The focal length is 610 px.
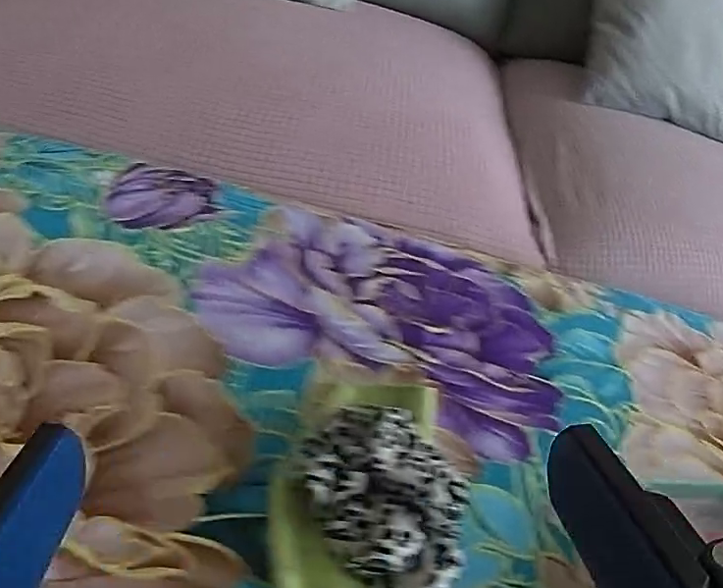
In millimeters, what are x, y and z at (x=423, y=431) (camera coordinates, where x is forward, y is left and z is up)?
(252, -27, -58)

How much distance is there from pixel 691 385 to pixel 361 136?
31.3 centimetres

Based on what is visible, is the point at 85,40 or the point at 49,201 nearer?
the point at 49,201

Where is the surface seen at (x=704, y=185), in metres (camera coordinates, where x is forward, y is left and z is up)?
(0.575, -0.377, 0.113)

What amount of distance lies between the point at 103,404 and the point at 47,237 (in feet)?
0.394

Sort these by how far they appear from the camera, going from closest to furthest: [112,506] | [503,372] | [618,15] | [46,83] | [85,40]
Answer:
1. [112,506]
2. [503,372]
3. [46,83]
4. [85,40]
5. [618,15]

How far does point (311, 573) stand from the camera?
0.683 ft

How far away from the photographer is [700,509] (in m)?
0.257

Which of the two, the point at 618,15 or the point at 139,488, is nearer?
the point at 139,488

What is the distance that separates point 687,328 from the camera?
391 mm

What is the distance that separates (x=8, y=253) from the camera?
291 millimetres

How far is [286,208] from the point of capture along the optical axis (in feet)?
1.284

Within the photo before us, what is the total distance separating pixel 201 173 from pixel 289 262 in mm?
112

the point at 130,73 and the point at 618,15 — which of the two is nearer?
the point at 130,73

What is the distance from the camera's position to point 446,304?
1.146 ft

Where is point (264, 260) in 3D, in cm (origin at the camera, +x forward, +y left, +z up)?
(34.0, 5.5, 1.9)

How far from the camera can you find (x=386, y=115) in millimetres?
513

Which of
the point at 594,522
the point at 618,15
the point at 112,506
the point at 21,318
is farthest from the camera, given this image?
the point at 618,15

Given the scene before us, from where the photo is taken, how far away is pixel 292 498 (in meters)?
0.230

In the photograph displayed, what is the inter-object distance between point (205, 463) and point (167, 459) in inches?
0.64

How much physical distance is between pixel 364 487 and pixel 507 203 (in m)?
0.343

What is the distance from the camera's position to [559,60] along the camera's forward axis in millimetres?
853

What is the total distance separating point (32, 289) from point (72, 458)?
21.5 centimetres
